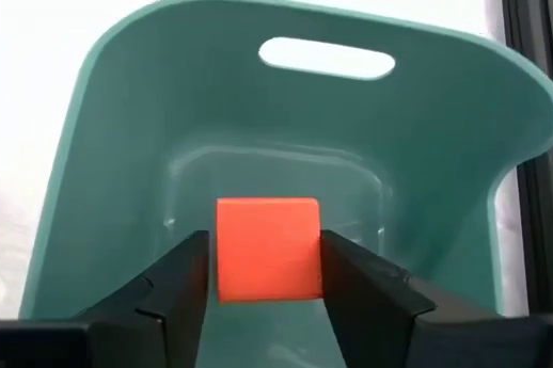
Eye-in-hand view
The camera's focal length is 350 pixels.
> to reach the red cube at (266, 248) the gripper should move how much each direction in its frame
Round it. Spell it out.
Zero centimetres left, one centimetre up, one centimetre back
